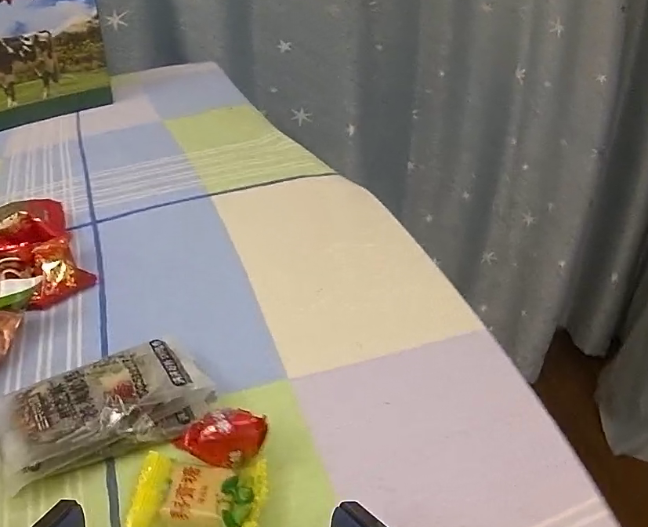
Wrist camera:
foreground pick, the point at [171, 378] vs the point at [436, 248] = the point at [171, 378]
distance camera to the point at [580, 178] = 101.0 cm
depth reading for the point at [121, 412] = 19.2 cm
the point at [310, 245] range from camera = 32.7 cm
the point at [172, 424] z-depth = 20.4 cm
